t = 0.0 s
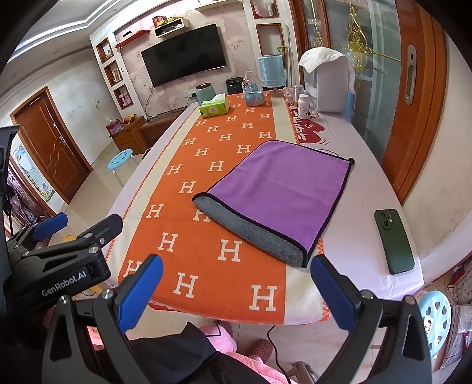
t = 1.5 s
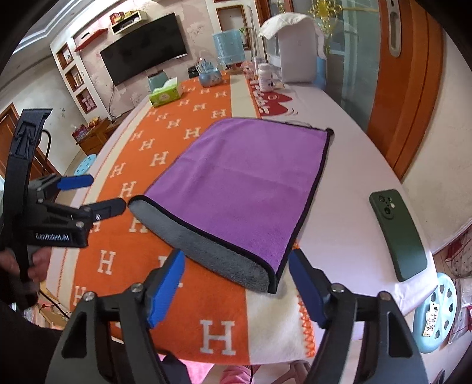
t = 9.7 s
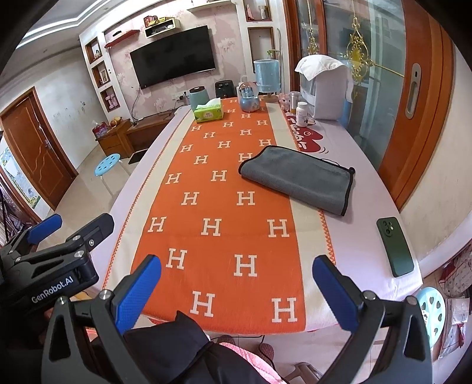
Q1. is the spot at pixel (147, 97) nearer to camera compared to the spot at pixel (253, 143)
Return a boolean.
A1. false

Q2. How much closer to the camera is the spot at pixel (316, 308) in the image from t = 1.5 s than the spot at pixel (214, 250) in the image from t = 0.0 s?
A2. 0.284 meters

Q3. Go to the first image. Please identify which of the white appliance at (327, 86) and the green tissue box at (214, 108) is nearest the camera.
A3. the white appliance

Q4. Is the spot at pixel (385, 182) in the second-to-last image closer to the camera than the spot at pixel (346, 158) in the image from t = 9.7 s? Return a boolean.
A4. true

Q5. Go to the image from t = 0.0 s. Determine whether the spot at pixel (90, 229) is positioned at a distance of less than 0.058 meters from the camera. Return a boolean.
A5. false

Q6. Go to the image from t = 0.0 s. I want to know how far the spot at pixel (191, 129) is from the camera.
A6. about 0.770 meters

